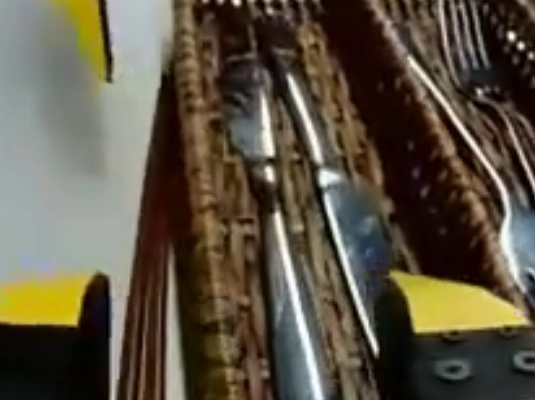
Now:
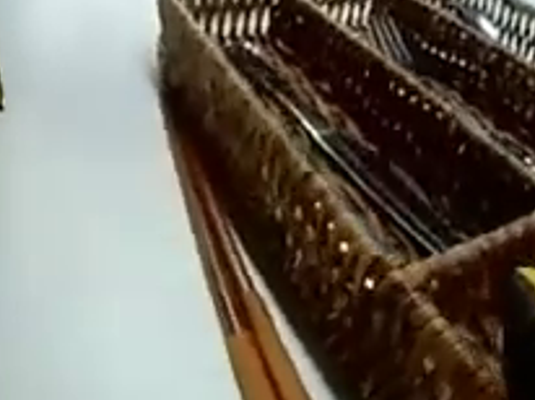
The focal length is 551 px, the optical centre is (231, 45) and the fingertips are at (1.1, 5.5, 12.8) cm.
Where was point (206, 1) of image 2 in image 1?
out of view
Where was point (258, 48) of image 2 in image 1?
[300, 20]
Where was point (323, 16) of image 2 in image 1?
[375, 7]
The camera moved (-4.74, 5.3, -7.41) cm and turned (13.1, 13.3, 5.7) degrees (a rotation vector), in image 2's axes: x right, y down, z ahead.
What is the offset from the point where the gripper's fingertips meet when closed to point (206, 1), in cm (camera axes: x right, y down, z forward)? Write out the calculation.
In image 1: out of view, so can't triangulate
Depth ≈ 35.9 cm
Right of the camera = (x - centre x) × depth / focal length = (206 - 231) × 35.9 / 551 = -1.6 cm
Down from the camera = (y - centre y) × depth / focal length = (1 - 45) × 35.9 / 551 = -2.9 cm
From the fingertips = (right, down, depth) - fingertips = (-1.6, -2.9, 35.9) - (1.1, 5.5, 12.8) = (-2.7, -8.4, 23.1) cm
Is that point where the fingertips would close? no
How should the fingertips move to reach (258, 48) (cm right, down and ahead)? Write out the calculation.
In image 1: (300, 20)
Lens distortion: small
Corrected for the turn = (300, 20) rotated by (-13.1, -13.3, -5.7) degrees = (175, 147)
Shift in y = 147 - 48 = 99 px
Pixels from centre = 147 - 45 = 102 px
Depth = (focal length × move down - pixels from centre × move ahead) / shift = (551 × 5.3 - 102 × (-7.41)) / 99 = (2920.3 - (-755.82)) / 99 = 3676.12 / 99 = 37.1 cm
Right of the camera = (x - centre x) × depth / focal length = (258 - 231) × 37.1 / 551 = 1.8 cm
Down from the camera = (y - centre y) × depth / focal length = (48 - 45) × 37.1 / 551 = 0.2 cm
From the fingertips = (right, down, depth) - fingertips = (1.8, 0.2, 37.1) - (1.1, 5.5, 12.8) = (0.7, -5.3, 24.3) cm
Is that point where the fingertips would close? no
